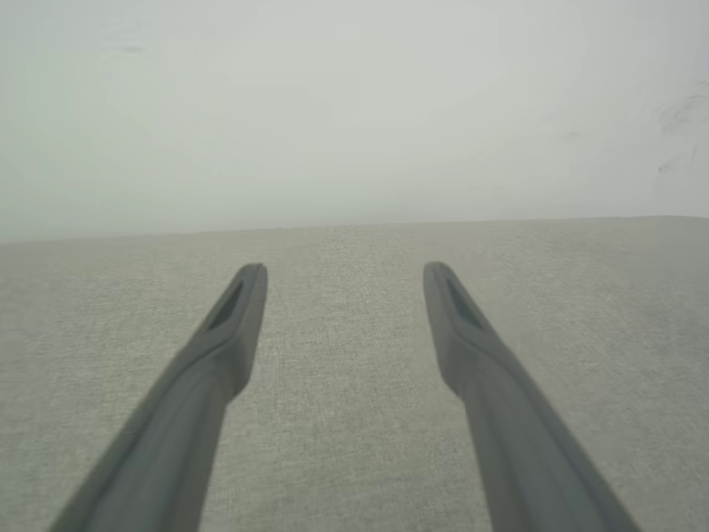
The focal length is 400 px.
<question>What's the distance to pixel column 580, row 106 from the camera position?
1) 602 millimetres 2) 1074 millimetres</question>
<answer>1</answer>
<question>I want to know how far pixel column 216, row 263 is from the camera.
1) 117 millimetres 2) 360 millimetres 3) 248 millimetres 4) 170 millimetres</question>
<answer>2</answer>
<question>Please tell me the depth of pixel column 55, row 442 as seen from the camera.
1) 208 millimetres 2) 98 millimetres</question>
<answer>1</answer>
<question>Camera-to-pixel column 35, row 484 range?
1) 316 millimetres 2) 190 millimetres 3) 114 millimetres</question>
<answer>2</answer>
